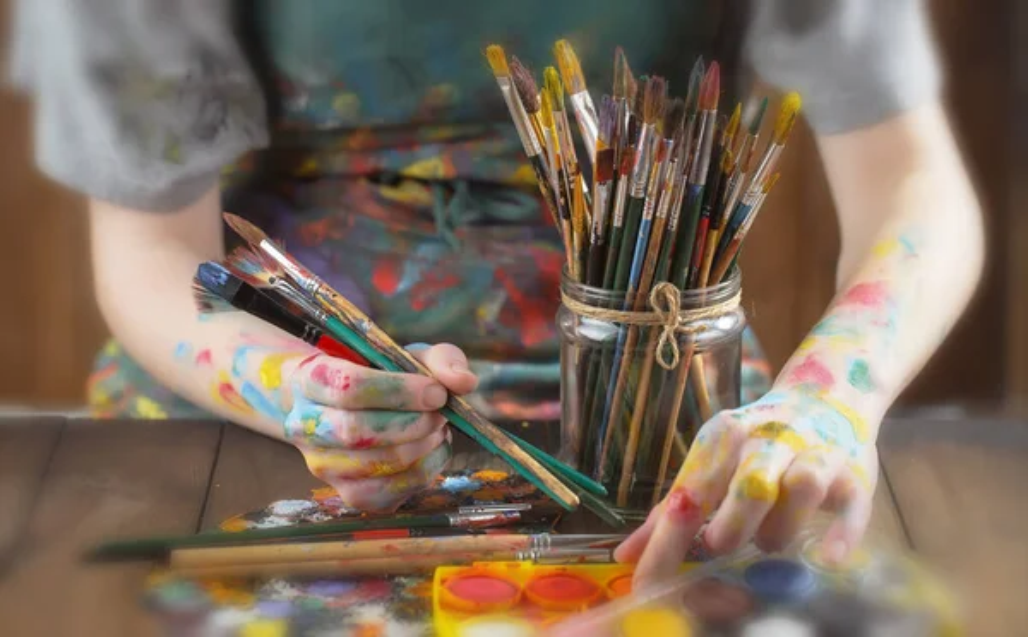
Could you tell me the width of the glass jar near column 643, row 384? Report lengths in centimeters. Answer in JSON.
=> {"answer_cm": 9.4}
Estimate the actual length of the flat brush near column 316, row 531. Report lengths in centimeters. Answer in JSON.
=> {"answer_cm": 25.6}
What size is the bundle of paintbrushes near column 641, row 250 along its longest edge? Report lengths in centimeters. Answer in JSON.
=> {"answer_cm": 25.1}
